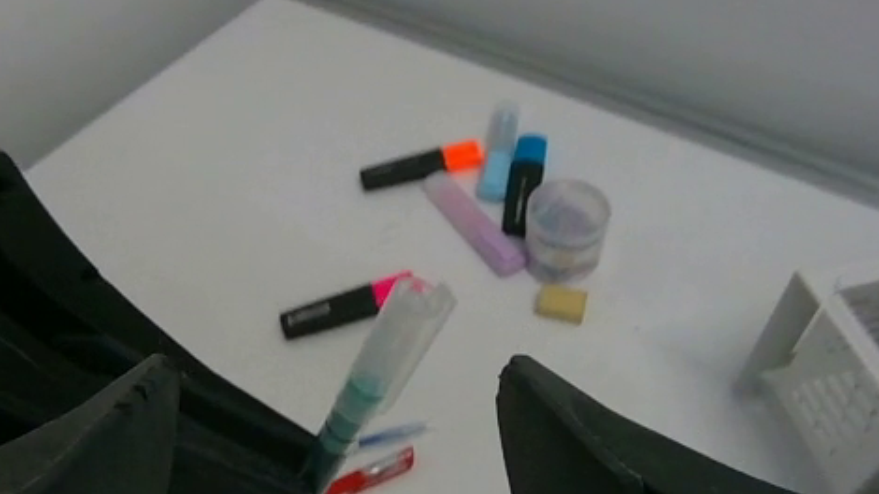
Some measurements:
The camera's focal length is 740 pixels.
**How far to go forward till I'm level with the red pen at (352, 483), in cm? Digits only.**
12.3

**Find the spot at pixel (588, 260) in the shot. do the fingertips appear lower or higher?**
lower

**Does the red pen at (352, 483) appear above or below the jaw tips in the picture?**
below

